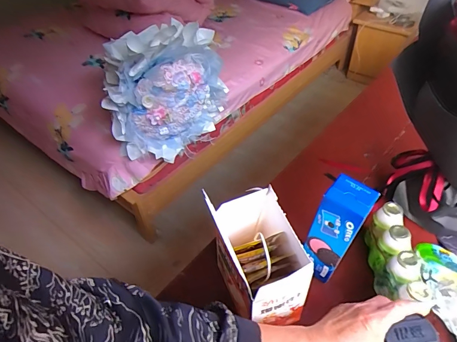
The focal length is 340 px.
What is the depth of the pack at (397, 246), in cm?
49.5
